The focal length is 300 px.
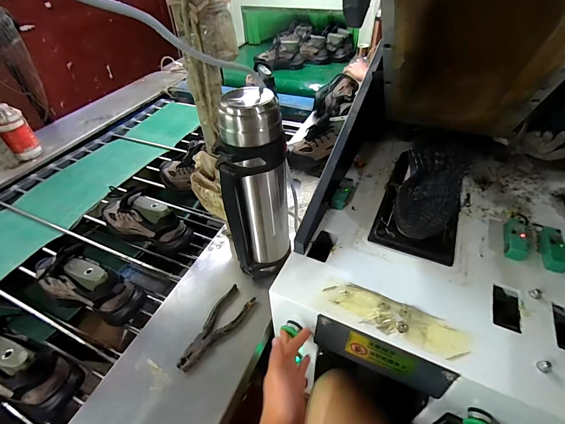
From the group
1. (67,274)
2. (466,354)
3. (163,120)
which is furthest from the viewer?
(163,120)

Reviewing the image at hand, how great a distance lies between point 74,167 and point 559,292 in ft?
5.01

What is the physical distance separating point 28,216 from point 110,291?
647 mm

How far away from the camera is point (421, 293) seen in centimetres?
49.5

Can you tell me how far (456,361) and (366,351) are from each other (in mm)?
125

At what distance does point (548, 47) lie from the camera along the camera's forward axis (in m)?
0.41

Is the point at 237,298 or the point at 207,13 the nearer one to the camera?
the point at 207,13

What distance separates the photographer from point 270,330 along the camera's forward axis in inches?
24.51

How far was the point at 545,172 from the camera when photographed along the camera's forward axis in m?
0.72

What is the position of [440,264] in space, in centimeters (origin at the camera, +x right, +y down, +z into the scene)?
(28.3, 9.3, 53.3)

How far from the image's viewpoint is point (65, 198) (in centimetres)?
106.1

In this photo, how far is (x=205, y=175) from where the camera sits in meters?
0.66

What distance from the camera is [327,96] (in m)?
1.28

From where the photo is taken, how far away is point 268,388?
0.40 metres

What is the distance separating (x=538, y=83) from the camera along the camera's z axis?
0.49m

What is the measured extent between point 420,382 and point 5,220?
1307 mm

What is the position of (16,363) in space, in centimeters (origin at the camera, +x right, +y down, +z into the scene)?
(-44.4, 25.3, 49.7)

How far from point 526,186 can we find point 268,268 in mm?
624

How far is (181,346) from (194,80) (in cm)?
50.4

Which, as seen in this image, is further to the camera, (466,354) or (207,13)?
(207,13)

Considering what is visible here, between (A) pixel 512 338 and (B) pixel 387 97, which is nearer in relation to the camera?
(A) pixel 512 338

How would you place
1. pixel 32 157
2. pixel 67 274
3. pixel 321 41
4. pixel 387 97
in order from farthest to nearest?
1. pixel 321 41
2. pixel 32 157
3. pixel 387 97
4. pixel 67 274

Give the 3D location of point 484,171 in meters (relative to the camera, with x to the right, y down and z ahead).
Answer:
(0.490, -0.099, 0.723)
